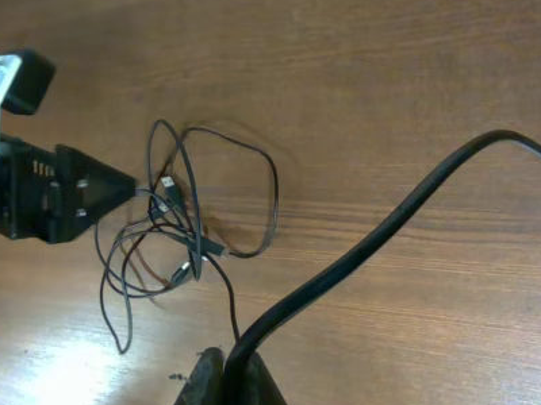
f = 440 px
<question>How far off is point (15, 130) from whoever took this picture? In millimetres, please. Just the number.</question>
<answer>592</answer>
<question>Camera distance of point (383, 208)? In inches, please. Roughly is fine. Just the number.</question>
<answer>17</answer>
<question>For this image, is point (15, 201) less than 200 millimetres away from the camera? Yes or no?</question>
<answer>no</answer>
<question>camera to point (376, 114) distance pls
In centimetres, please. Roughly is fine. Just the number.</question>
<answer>42</answer>
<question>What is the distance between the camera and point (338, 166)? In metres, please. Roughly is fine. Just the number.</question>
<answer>0.44</answer>
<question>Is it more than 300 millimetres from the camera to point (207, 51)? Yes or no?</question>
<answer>yes</answer>
